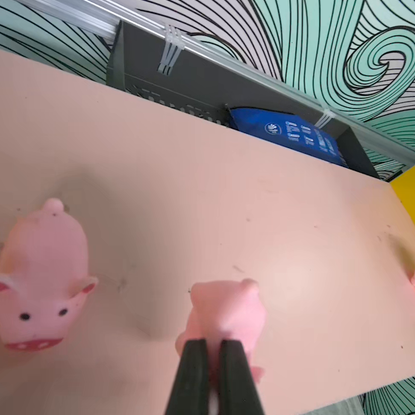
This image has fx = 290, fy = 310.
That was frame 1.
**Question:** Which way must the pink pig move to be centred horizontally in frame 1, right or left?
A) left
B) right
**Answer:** B

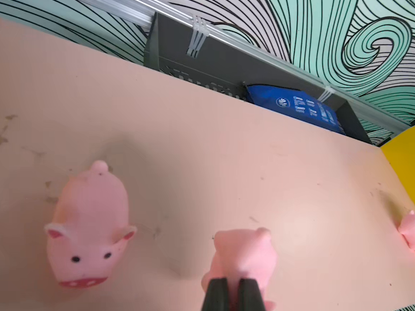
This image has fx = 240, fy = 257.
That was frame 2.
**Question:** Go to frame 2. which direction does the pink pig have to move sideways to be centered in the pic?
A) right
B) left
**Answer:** A

